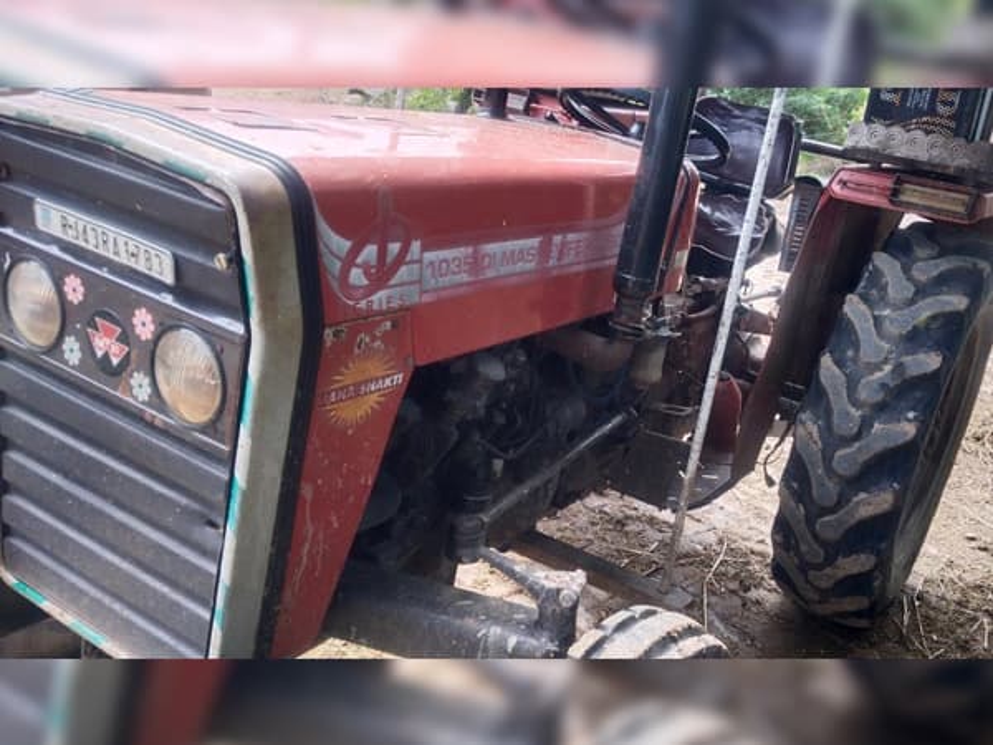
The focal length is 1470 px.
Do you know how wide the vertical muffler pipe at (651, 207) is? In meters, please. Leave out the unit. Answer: 0.071
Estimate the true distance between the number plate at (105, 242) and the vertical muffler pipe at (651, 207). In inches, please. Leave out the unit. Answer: 36.1
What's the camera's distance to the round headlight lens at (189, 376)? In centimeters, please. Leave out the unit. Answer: 230.3
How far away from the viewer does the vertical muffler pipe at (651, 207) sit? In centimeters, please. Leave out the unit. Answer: 254.6
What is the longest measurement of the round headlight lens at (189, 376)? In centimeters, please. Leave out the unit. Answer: 15.5
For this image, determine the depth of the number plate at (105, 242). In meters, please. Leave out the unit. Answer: 2.378
